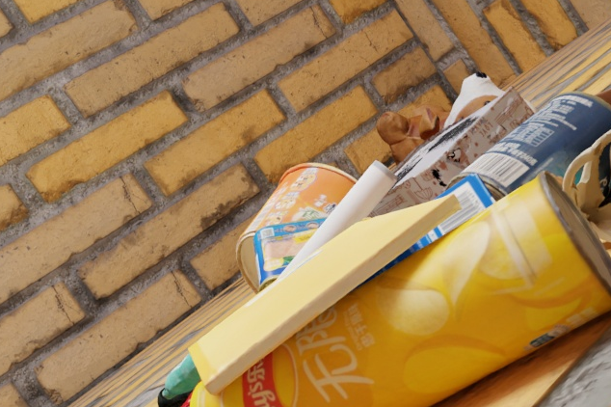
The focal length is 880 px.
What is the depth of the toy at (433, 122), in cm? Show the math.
Endpoints: (384, 142), (487, 75)
Real size ≈ 14.7 cm
Apparent size = √((487 − 384)² + (142 − 75)²) = 123 px
Depth = focal length × real size / apparent size = 880 × 14.7 / 123 = 105.2 cm
